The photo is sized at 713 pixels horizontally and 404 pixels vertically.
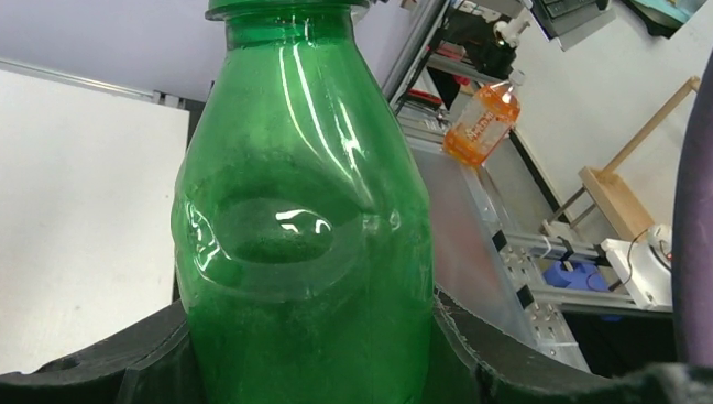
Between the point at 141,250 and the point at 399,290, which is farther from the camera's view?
the point at 141,250

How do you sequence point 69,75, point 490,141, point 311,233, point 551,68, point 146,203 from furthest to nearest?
point 551,68
point 490,141
point 69,75
point 146,203
point 311,233

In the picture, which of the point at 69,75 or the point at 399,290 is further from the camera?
the point at 69,75

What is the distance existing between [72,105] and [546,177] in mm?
2675

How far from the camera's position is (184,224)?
87mm

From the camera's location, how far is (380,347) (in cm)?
8.4

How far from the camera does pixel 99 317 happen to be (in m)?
0.486

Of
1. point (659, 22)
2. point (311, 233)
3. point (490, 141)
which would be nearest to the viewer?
point (311, 233)

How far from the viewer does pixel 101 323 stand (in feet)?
1.589

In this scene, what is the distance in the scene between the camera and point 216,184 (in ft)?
0.277

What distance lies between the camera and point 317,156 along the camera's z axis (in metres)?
0.084

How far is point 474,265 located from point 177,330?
75.9 cm

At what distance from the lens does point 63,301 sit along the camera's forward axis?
1.582 feet

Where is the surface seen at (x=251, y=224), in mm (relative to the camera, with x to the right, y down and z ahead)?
(-19, 4, 83)

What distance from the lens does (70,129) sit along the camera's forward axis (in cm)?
64.2

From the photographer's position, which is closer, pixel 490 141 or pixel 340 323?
pixel 340 323

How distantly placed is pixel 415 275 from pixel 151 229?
562 mm

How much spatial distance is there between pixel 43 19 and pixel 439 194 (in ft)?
2.307

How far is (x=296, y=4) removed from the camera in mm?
85

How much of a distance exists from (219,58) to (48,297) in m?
0.473

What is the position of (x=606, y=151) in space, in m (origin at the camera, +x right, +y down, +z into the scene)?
(1.320, -0.265, 2.549)

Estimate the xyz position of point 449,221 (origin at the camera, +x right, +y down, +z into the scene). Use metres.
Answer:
(0.167, 0.036, 0.862)

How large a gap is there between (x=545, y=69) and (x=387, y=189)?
3.196 meters
